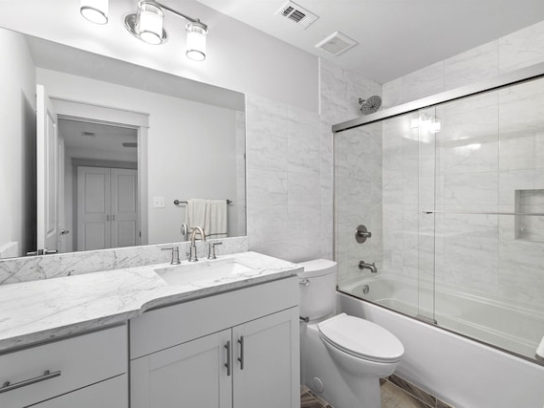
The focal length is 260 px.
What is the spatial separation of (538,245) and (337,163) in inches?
55.2

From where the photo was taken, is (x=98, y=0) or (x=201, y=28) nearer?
(x=98, y=0)

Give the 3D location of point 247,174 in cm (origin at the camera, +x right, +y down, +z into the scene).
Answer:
(-17, -20, 174)

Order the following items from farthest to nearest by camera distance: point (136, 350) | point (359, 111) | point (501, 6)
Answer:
1. point (359, 111)
2. point (501, 6)
3. point (136, 350)

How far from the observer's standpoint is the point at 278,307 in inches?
48.7

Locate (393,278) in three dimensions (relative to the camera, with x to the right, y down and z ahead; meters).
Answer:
(1.05, 0.64, 2.24)

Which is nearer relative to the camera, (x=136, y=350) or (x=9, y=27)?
(x=136, y=350)

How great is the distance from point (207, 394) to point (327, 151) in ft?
6.02

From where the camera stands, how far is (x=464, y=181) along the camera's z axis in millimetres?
1982

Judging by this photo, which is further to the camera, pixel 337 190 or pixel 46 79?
pixel 337 190

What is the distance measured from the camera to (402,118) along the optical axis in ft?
6.42

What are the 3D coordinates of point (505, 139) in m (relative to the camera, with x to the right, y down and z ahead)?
(1.62, -0.45, 1.80)

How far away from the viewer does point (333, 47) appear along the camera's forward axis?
6.58ft

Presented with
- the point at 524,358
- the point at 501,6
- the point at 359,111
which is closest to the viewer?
the point at 524,358

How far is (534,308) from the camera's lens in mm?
1625

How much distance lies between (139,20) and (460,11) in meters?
1.92

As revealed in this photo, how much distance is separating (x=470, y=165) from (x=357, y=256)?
43.6 inches

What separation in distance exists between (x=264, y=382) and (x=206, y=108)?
4.97 feet

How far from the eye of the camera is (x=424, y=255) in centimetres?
216

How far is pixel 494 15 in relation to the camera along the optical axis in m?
1.68

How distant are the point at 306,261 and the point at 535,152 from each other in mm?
1639

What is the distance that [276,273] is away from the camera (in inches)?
47.8

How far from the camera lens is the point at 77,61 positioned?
4.03 ft
